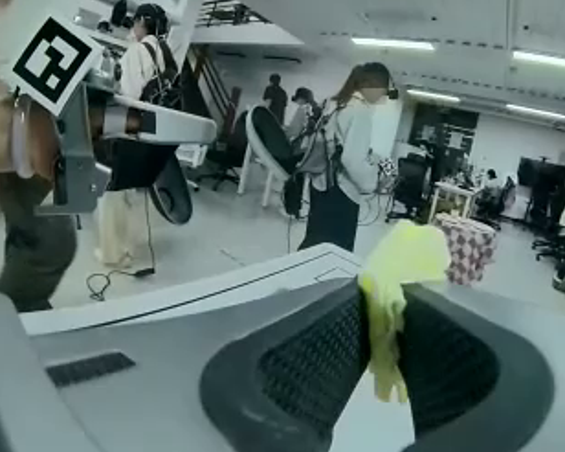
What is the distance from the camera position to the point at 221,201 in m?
3.637

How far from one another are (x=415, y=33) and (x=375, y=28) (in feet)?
2.191

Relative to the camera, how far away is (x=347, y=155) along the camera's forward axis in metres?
1.370

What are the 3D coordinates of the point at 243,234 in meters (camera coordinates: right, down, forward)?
(-0.386, 0.084, 2.902)

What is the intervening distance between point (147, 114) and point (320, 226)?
134.7 cm

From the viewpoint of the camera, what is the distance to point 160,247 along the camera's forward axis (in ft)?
7.876

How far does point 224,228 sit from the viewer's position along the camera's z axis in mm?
2942

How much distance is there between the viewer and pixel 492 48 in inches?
96.81

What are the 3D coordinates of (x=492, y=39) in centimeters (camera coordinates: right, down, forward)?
(255.9, -228.9, 224.7)

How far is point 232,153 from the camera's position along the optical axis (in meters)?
4.179

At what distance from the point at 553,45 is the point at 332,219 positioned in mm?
3456

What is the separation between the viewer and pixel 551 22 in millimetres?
1394

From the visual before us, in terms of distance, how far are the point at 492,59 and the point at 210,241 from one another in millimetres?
4469

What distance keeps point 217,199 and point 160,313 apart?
3.262 metres

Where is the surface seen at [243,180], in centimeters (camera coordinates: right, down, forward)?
(-55.0, -59.6, 392.1)

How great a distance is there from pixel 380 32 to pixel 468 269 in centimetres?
368.7

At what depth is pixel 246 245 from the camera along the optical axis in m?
2.722

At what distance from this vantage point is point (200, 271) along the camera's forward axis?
7.289 feet
